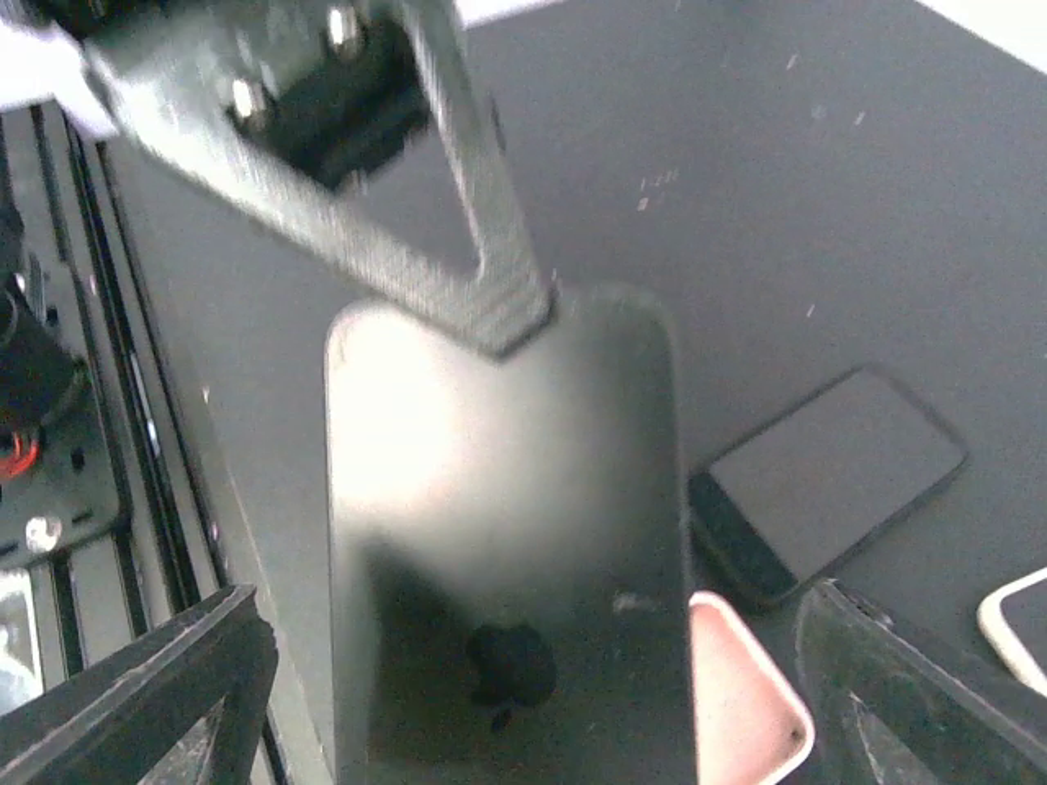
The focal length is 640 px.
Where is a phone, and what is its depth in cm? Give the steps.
Position in the image: (797, 494)
Edge pixels: (777, 419), (864, 540)
Span in the image = √((864 - 777)² + (540 - 419)²) = 149 px
True span ≈ 7.2 cm
Distance from the camera = focal length · true span / span in the image = 640 · 7.2 / 149 = 30.9 cm
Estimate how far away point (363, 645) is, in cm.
12.5
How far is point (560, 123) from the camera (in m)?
0.497
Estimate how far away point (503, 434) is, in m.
0.127
